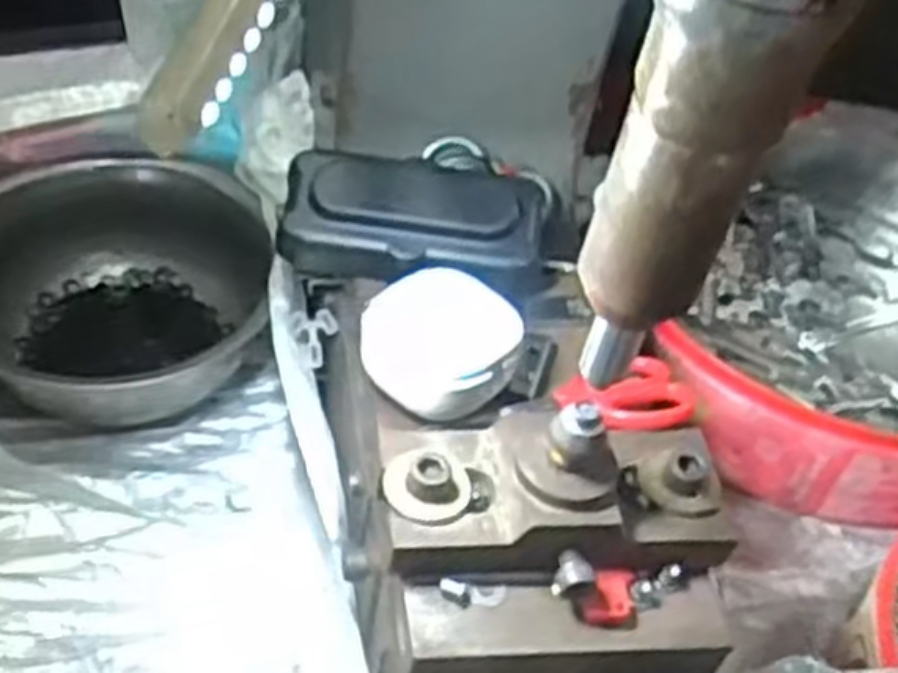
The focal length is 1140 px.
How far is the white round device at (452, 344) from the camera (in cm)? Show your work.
Edges: (359, 344), (523, 344)
Real size ≈ 6.2 cm
Size in the image = 523 - 359 = 164 px
Depth = focal length · real size / size in the image = 1140 · 6.2 / 164 = 43.1 cm
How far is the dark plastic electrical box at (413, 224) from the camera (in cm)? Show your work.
Edges: (282, 209), (548, 236)
Real size ≈ 11.1 cm
Size in the image = √((548 - 282)² + (236 - 209)²) = 267 px
Depth = focal length · real size / size in the image = 1140 · 11.1 / 267 = 47.4 cm
